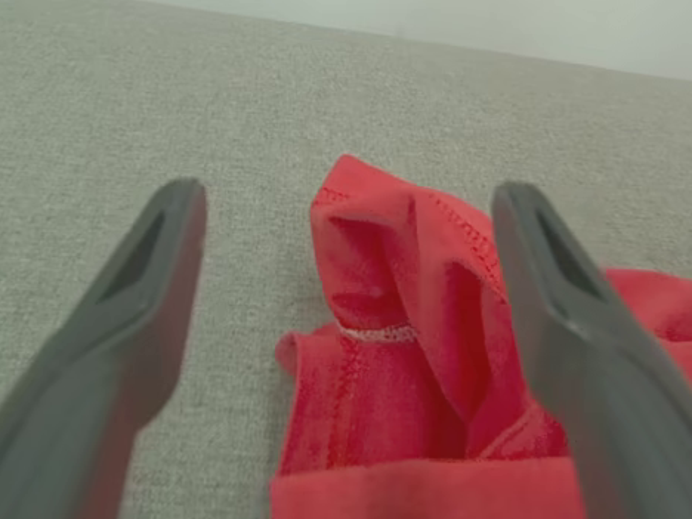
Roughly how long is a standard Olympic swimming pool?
A standard Olympic swimming pool is 50 metres long.

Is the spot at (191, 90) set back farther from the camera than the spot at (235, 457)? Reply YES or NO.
YES

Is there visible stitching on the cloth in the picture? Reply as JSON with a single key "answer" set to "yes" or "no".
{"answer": "yes"}

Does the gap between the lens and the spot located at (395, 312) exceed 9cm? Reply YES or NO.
YES

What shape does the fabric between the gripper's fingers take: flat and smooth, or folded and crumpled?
folded and crumpled

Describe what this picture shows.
A crumpled red cloth with stitched edges lies on a grey textured surface, with two blurry dark grey gripper fingers in the foreground.

